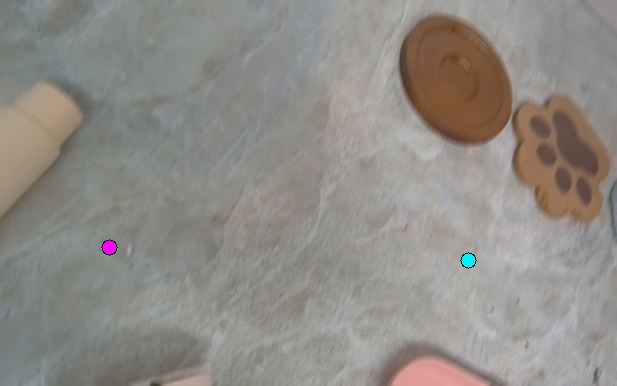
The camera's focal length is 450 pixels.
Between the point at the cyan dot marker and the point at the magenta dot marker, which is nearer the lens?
The point at the magenta dot marker
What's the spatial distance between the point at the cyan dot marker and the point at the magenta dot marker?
231 mm
